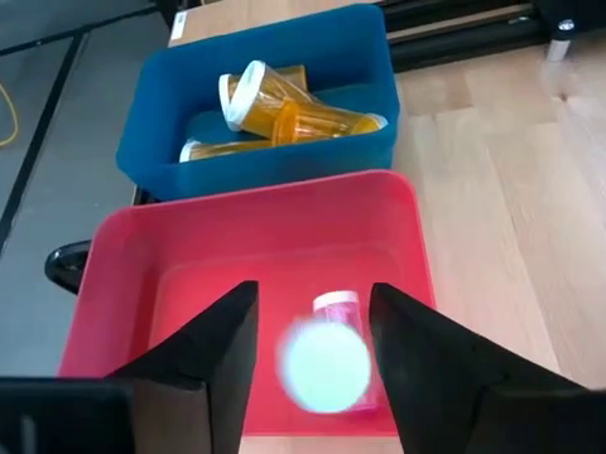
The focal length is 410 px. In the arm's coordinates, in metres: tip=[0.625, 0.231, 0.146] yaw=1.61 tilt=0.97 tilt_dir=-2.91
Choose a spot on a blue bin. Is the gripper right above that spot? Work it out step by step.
Blue bin: at (155, 139)
Where the gripper would land: (367, 401)
Gap right in the image ≈ -0.128 m
Gap up in the image ≈ 0.179 m
Image right, in the arm's axes = (cos(yaw), sin(yaw)) = (cos(1.61), sin(1.61)) = (-0.039, 0.999)
Image up, in the arm's axes = (-sin(yaw), cos(yaw)) = (-0.999, -0.039)
Move = gap right · image right + gap up · image up = -0.128 · (-0.039, 0.999) + 0.179 · (-0.999, -0.039) = (-0.174, -0.135) m
Target = tip + move = (0.625, 0.231) + (-0.174, -0.135) = (0.451, 0.096) m
Length of the move = √((-0.174)² + (-0.135)²) = 0.220 m
Lined up (within 0.02 m)? 0.220 ≥ 0.02, so no
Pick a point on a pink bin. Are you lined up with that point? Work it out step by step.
Pink bin: at (124, 290)
Where the gripper would land: (367, 401)
Gap right in the image ≈ -0.133 m
Gap up in the image ≈ 0.062 m
Image right, in the arm's axes = (cos(yaw), sin(yaw)) = (cos(1.61), sin(1.61)) = (-0.039, 0.999)
Image up, in the arm's axes = (-sin(yaw), cos(yaw)) = (-0.999, -0.039)
Move = gap right · image right + gap up · image up = -0.133 · (-0.039, 0.999) + 0.062 · (-0.999, -0.039) = (-0.057, -0.135) m
Target = tip + move = (0.625, 0.231) + (-0.057, -0.135) = (0.568, 0.096) m
Length of the move = √((-0.057)² + (-0.135)²) = 0.147 m
Lined up (within 0.02 m)? 0.147 ≥ 0.02, so no
